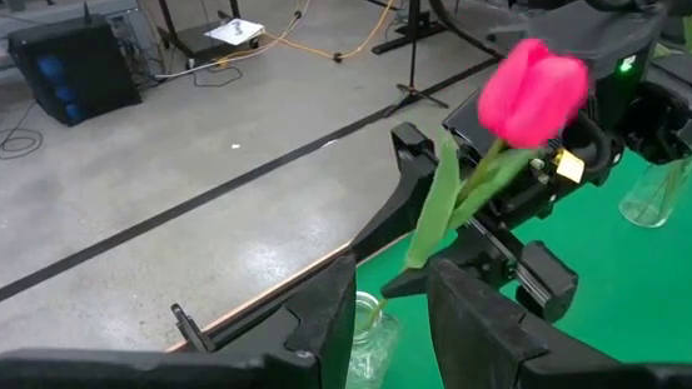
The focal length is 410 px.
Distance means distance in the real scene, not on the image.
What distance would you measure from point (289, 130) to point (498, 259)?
213.9 cm

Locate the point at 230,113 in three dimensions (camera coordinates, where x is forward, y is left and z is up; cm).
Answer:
(248.1, 69.7, 49.2)

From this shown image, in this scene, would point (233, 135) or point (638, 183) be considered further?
point (233, 135)

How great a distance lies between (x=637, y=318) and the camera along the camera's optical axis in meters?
0.45

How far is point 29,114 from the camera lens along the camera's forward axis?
2.53 meters

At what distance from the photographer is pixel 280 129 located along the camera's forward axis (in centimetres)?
231.8

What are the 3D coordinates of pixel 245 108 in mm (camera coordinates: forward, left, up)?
(2508, 612, 528)

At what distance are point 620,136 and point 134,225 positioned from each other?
1897 mm

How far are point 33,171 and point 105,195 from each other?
501 millimetres

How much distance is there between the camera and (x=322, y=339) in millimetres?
64

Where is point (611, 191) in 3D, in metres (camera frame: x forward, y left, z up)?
(0.602, -0.401, 0.004)

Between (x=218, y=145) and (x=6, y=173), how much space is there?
1072 mm

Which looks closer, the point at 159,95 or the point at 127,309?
the point at 127,309

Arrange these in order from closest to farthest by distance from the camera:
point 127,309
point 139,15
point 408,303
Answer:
point 408,303 < point 127,309 < point 139,15

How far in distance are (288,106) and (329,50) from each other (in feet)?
2.60

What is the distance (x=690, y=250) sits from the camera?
0.52 meters

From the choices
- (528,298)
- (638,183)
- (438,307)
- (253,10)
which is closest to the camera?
(438,307)

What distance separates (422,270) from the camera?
0.25 meters

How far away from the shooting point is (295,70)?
283.3 centimetres

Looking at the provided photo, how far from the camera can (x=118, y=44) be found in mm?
2414

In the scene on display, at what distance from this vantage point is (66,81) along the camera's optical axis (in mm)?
2319

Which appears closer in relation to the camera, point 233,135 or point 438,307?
point 438,307

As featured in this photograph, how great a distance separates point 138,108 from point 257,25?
1.06m
